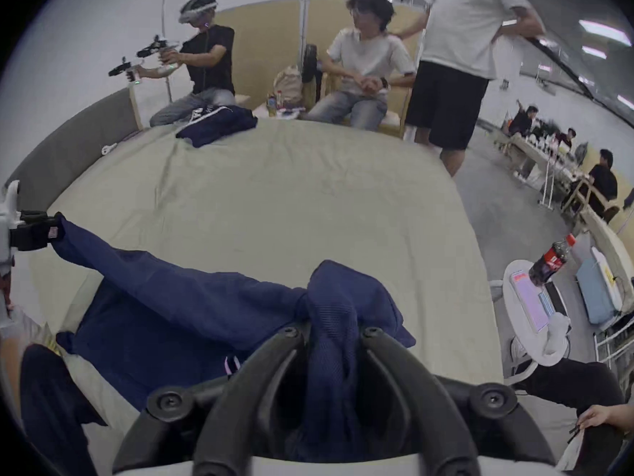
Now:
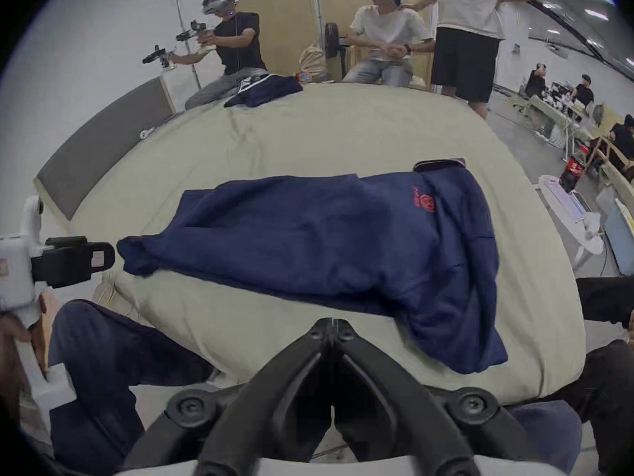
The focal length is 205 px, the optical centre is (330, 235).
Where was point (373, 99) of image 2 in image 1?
[321, 151]
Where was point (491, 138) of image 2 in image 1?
[453, 215]
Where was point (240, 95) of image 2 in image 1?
[190, 128]
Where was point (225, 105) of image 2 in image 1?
[177, 135]
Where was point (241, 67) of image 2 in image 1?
[207, 86]
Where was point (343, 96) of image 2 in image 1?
[290, 143]
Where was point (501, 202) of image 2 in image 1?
[429, 342]
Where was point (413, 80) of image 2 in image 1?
[386, 117]
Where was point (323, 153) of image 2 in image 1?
[220, 252]
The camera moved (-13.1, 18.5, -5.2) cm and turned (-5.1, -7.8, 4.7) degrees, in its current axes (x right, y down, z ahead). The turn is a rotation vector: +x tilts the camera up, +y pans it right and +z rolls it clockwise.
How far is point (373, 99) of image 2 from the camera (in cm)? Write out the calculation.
In image 1: (321, 151)
Lens distortion: too large to triangulate
Estimated depth ~ 65.5 cm
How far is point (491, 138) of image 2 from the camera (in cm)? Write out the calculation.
In image 1: (453, 215)
Lens distortion: too large to triangulate
Estimated depth ~ 46.8 cm
